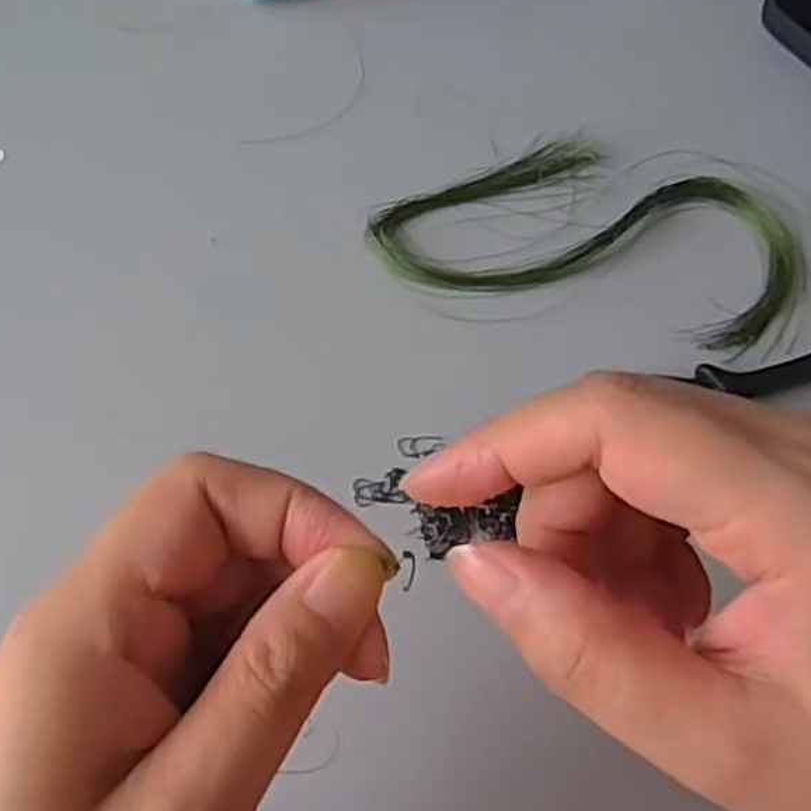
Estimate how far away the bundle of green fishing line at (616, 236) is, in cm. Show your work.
Opposite edges: (379, 208), (801, 299)
Actual size ≈ 18.2 cm
Size in pixels = √((801 − 379)² + (299 − 208)²) = 432 px
Focal length ≈ 880 px
Depth = focal length × actual size / size in pixels = 880 × 18.2 / 432 = 37.1 cm
